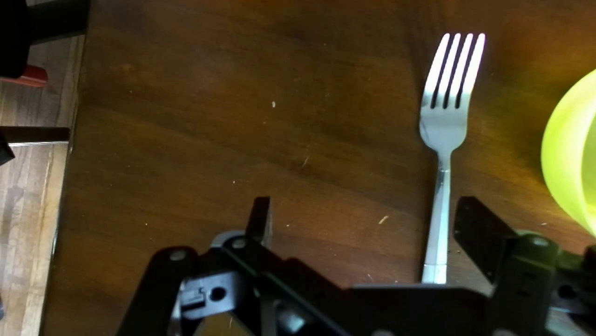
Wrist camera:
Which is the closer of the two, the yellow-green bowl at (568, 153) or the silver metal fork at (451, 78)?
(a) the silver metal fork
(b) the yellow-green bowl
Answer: b
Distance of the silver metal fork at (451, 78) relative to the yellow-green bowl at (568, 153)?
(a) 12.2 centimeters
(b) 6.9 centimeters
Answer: b
